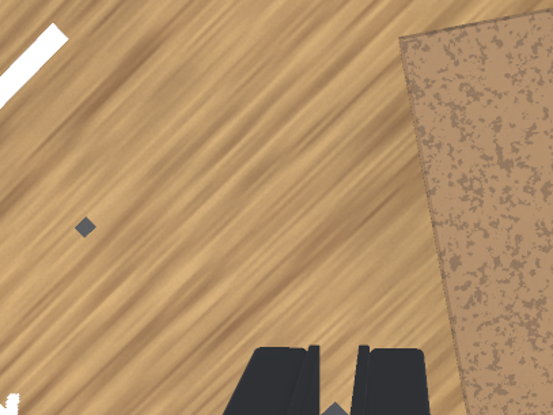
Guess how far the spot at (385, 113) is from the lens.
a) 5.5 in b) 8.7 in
b)
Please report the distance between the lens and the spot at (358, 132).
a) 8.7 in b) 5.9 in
a)
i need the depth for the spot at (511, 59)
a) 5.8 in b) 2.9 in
a)
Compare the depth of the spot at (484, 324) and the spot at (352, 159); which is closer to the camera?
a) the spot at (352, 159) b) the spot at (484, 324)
b)
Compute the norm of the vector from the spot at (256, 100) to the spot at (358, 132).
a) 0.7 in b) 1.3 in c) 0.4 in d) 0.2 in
b)
